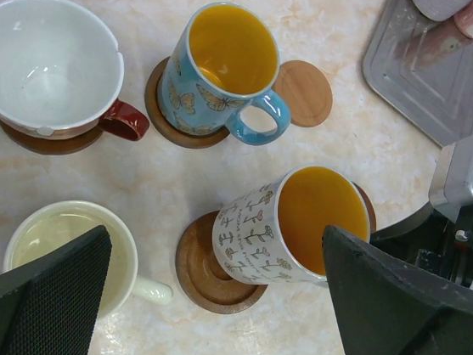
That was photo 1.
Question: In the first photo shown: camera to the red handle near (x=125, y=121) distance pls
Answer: Roughly 301 millimeters

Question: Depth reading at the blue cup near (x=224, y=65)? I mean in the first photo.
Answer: Roughly 365 millimeters

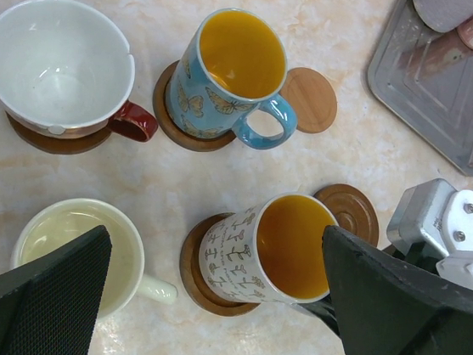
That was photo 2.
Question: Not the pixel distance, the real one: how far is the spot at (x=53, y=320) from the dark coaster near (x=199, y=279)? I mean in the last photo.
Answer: Roughly 285 millimeters

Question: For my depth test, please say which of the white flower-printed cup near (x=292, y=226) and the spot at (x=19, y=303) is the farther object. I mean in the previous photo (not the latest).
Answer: The white flower-printed cup near (x=292, y=226)

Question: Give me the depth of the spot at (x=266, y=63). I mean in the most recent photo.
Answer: Roughly 342 millimeters

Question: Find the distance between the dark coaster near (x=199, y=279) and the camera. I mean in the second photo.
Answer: Roughly 371 millimeters

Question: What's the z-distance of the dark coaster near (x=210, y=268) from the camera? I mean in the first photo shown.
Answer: Roughly 382 millimeters

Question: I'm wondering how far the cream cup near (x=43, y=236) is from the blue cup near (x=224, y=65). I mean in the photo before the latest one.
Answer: Roughly 236 millimeters

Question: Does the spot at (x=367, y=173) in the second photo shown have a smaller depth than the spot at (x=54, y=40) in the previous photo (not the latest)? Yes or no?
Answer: No

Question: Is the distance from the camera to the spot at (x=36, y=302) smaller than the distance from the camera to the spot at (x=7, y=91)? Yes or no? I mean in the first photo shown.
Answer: Yes

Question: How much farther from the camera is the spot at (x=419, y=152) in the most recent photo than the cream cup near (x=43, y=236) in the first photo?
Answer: 245 millimeters

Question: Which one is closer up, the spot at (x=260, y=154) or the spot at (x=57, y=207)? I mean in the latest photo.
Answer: The spot at (x=57, y=207)

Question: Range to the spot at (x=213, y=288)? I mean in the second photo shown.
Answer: Roughly 359 millimeters

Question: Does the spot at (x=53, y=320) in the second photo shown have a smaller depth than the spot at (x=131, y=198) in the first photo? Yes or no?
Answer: Yes

